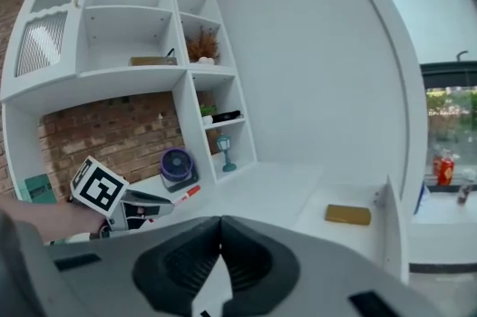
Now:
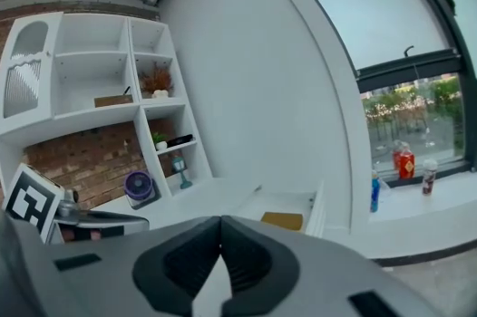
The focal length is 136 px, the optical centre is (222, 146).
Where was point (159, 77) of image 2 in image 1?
[206, 42]
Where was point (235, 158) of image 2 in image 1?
[285, 143]
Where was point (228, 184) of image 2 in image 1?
[282, 170]
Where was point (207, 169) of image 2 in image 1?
[253, 152]
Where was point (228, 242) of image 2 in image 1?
on the gripper
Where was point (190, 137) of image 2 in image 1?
[238, 113]
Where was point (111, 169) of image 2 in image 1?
[143, 145]
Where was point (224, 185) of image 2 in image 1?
[278, 171]
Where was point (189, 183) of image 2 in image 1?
[233, 166]
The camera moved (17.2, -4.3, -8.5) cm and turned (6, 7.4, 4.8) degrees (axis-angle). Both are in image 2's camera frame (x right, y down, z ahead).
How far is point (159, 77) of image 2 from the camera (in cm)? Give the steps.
Same point in image 1: (206, 42)
Lens distortion: too large to triangulate
Depth by eye ≈ 72.0 cm
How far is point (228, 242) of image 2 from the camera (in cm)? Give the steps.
Same point in image 1: it moves with the camera, so can't triangulate
Depth by eye ≈ 9.0 cm
